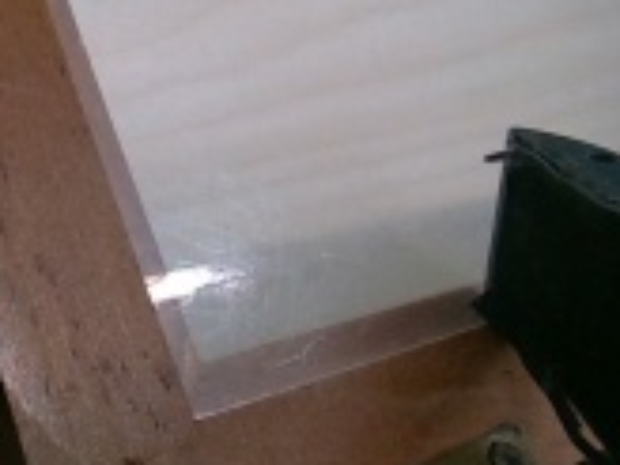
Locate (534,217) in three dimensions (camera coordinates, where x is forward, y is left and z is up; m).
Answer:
(0.094, -0.023, 0.002)

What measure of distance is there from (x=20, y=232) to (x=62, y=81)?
0.053 feet

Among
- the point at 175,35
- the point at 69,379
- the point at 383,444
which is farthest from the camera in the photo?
the point at 175,35

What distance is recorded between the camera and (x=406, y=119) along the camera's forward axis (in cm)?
17.9

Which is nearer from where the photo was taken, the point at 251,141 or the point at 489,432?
the point at 489,432

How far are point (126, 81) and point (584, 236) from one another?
0.262 feet

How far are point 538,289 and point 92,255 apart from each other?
4.9 centimetres

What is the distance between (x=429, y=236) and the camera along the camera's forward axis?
0.567 feet

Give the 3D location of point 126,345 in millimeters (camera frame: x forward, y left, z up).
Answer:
(67, 15, -9)

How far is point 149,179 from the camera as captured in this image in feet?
0.439

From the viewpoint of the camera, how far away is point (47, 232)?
0.068m

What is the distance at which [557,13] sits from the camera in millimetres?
229

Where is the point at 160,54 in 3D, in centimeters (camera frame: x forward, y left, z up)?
(14.2, 2.6, 3.1)

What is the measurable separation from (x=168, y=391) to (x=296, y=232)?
0.084m

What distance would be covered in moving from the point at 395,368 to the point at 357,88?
9.0cm

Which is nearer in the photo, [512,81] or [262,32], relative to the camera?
[262,32]

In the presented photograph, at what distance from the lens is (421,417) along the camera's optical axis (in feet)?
0.305

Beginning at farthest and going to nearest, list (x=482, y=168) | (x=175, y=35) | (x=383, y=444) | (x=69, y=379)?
1. (x=482, y=168)
2. (x=175, y=35)
3. (x=383, y=444)
4. (x=69, y=379)

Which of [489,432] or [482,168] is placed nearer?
[489,432]

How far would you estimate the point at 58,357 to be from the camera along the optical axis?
64 millimetres

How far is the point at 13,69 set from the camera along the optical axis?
0.072 m

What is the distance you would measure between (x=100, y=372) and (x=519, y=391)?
0.148 ft

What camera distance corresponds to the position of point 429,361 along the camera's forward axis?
9.1cm
